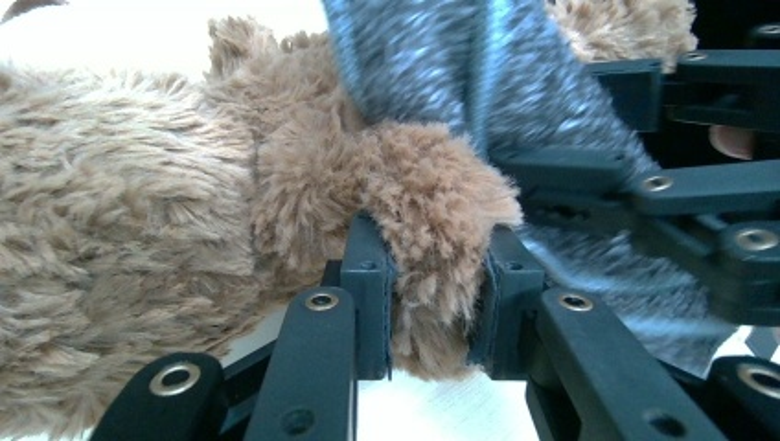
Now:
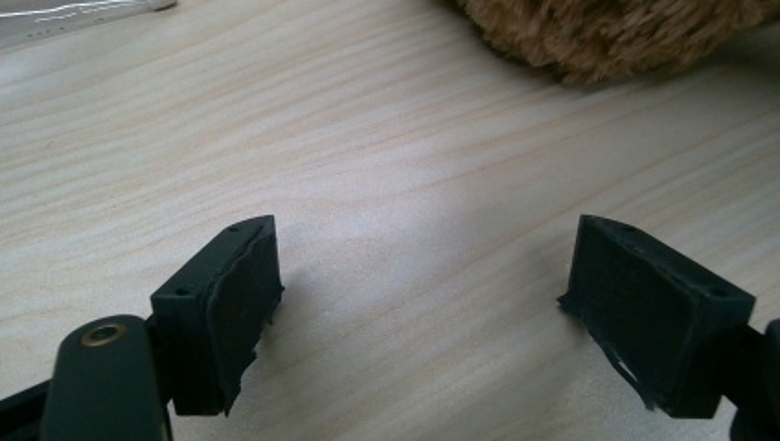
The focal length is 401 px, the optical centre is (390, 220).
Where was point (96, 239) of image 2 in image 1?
out of view
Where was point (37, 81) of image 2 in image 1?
out of view
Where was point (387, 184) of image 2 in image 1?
out of view
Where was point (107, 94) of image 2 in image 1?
out of view
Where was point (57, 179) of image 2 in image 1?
out of view
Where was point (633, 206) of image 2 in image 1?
out of view
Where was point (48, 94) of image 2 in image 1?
out of view
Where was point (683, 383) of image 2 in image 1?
on the gripper
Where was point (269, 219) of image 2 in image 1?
out of view
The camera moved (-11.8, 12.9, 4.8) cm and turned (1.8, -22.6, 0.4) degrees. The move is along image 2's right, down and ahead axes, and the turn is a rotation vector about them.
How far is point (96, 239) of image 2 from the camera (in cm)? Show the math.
Same point in image 1: out of view, so can't triangulate
Depth by eye ≈ 11.5 cm
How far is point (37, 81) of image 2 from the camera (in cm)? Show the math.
Same point in image 1: out of view, so can't triangulate
Depth by eye ≈ 14.5 cm
